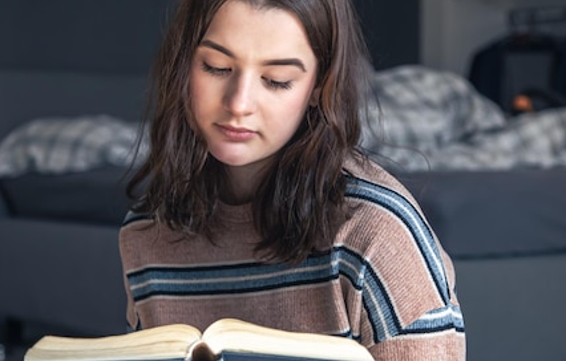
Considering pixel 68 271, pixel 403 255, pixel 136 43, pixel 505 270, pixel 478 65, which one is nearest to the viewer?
pixel 403 255

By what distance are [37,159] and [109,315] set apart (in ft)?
2.14

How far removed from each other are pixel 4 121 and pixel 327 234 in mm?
3183

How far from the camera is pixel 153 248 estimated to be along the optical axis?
1.24 metres

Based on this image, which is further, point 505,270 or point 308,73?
point 505,270

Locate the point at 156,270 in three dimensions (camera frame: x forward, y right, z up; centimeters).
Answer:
(124, -13, -9)

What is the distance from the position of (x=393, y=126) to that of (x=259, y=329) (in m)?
3.00

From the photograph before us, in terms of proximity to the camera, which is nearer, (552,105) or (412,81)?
(412,81)

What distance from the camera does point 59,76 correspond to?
4303 millimetres

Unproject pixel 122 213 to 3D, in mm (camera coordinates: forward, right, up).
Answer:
(3429, -443, -90)

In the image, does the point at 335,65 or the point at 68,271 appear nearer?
the point at 335,65

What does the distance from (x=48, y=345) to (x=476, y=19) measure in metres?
5.23

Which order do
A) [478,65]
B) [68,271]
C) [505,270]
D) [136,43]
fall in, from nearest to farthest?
[505,270] → [68,271] → [136,43] → [478,65]

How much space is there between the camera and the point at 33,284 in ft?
12.7

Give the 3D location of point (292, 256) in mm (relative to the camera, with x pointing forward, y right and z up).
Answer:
(1116, 9, -69)

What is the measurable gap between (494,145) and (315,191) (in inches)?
107

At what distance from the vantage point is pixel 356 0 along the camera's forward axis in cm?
550

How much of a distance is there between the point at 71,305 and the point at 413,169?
3.71ft

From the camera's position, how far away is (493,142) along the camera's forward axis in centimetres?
382

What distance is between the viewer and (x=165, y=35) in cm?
118

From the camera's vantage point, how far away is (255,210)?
3.83ft

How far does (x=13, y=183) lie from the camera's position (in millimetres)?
4031

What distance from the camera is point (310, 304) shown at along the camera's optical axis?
3.75 feet
